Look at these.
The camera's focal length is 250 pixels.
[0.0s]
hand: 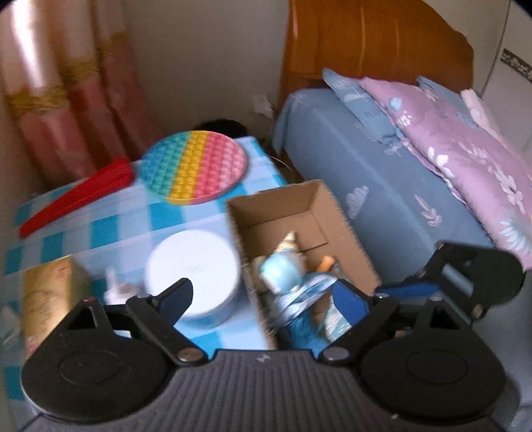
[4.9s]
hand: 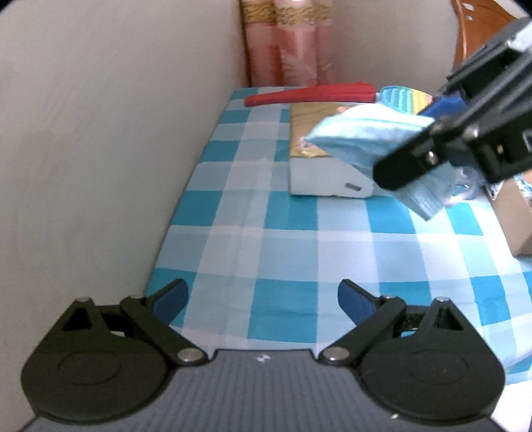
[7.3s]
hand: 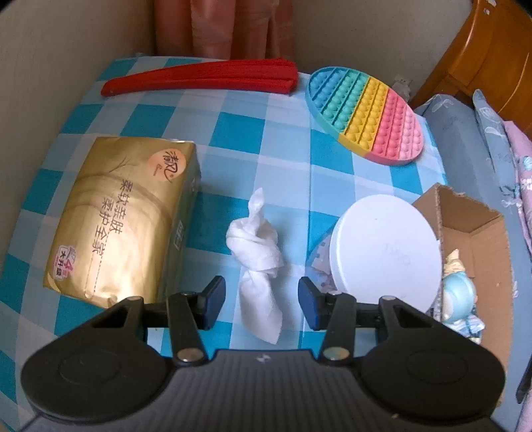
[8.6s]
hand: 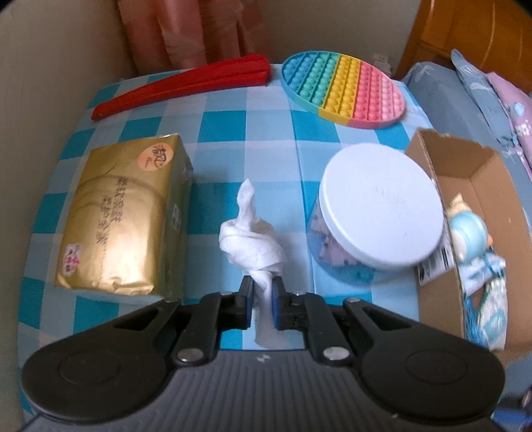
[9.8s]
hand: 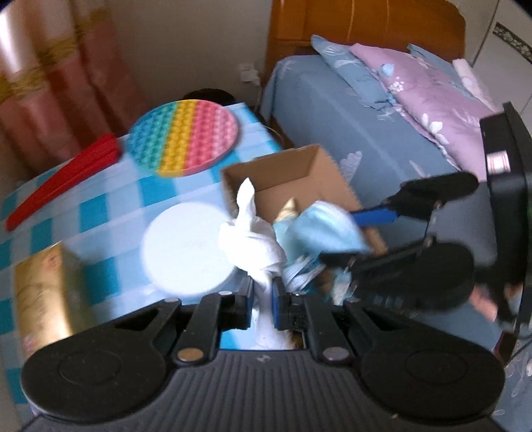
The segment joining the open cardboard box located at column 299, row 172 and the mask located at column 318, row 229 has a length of 151 mm.
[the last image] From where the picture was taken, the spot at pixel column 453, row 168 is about 624 mm away.
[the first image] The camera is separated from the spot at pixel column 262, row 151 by 502 mm.
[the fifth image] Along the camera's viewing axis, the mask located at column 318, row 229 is 231 mm out.
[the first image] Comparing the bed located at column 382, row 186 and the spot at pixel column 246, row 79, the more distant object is the spot at pixel column 246, row 79.
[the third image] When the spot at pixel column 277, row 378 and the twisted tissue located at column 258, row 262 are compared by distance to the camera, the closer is the spot at pixel column 277, row 378.
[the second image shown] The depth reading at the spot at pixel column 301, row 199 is 287 mm.
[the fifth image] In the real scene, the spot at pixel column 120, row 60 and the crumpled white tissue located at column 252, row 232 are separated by 1057 mm, point to point.
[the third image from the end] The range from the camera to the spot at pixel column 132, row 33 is 324 mm.
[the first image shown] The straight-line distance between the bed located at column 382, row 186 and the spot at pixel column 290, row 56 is 674 mm.
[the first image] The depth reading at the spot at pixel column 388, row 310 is 84 mm.
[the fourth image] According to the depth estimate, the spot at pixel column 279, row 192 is 245 mm from the camera.
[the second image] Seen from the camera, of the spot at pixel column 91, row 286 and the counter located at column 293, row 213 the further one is the counter located at column 293, row 213.
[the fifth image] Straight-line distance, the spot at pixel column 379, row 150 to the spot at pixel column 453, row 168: 294 mm.
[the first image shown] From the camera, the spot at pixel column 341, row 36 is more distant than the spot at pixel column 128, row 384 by 796 mm.
